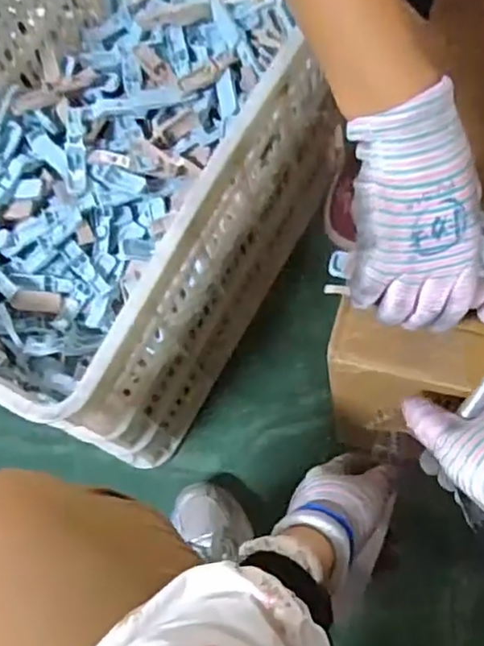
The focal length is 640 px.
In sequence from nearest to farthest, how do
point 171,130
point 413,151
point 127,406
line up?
point 413,151
point 127,406
point 171,130

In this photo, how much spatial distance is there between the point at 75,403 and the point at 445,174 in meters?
0.358

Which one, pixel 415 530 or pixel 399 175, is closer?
pixel 399 175

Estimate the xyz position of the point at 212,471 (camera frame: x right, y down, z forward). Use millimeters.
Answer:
(-39, 202, 844)

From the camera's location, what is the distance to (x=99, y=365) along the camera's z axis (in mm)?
588

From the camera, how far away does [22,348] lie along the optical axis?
30.37 inches

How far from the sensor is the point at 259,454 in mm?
848

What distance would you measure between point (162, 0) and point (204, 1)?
0.051 m

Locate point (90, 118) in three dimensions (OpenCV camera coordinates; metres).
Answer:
(-0.175, -0.229, 0.855)

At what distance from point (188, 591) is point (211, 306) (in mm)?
455

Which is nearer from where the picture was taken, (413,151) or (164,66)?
(413,151)

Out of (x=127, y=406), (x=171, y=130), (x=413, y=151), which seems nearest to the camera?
(x=413, y=151)

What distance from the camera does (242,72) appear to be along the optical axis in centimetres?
85.1

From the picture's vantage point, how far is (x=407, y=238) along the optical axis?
43.4cm

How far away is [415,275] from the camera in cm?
44.5

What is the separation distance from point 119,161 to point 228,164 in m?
0.213

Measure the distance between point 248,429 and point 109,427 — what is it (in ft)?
0.797

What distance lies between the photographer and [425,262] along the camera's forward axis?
1.444 ft

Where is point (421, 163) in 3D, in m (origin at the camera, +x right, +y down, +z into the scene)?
(0.113, -0.094, 0.425)

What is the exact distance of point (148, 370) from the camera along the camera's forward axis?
0.703 m

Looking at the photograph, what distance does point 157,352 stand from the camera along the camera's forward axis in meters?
0.710

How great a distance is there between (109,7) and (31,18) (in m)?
0.132

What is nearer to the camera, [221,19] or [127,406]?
[127,406]
